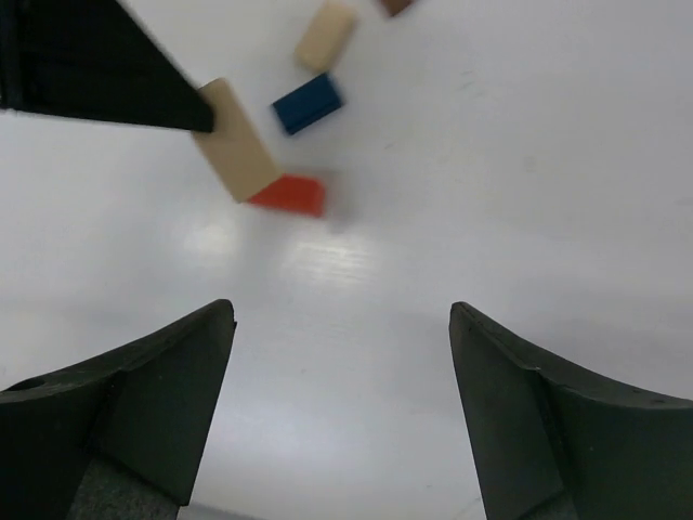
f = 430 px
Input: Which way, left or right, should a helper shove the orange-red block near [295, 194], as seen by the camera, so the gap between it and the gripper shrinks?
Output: right
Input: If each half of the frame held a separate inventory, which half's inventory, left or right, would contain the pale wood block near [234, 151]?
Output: left
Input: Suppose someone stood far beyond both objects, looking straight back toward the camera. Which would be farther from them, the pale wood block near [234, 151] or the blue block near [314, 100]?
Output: the pale wood block
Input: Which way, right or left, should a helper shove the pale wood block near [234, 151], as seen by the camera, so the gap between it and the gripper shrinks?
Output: right
